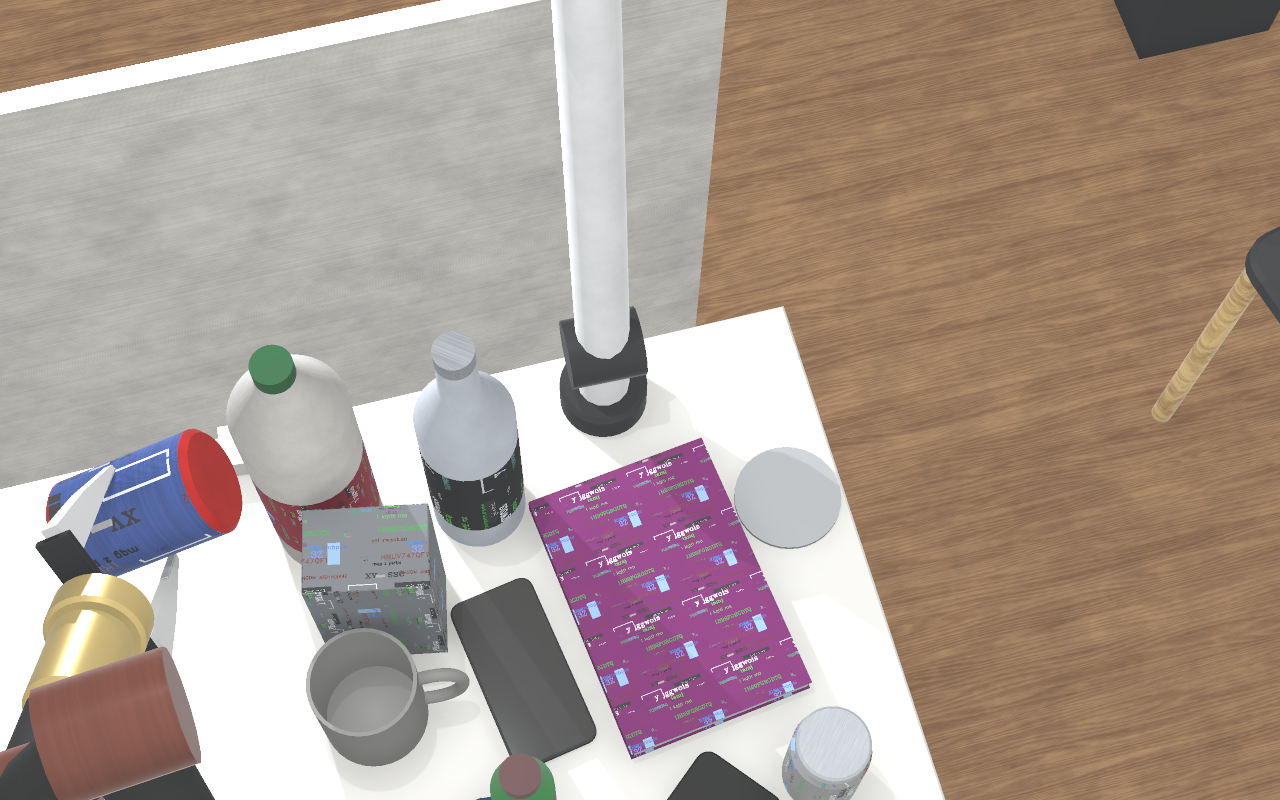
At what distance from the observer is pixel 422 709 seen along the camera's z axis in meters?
1.483

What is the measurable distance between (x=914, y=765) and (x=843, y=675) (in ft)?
0.294

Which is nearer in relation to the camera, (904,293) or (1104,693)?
(1104,693)

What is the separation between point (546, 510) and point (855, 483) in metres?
1.105

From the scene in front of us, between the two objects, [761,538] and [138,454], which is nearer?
[138,454]

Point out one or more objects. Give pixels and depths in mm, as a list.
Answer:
- bottle [522,779]: 1362 mm
- box [376,573]: 1392 mm

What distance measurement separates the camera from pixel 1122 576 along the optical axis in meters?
2.571

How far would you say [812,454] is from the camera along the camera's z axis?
1614 millimetres

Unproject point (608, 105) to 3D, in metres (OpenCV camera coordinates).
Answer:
(-0.020, -0.190, 1.244)

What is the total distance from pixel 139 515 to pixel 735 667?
1.649 feet

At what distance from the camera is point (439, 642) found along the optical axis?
1.519 meters

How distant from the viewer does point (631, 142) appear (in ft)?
6.013

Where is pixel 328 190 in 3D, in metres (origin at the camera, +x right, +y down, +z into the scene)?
(-0.286, -0.192, 1.768)

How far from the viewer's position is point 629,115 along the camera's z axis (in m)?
1.787

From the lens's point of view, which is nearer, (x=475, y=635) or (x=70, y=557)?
(x=70, y=557)

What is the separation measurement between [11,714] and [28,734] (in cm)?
48.1

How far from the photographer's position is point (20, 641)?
1.544 m

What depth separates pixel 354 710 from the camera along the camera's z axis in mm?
1522
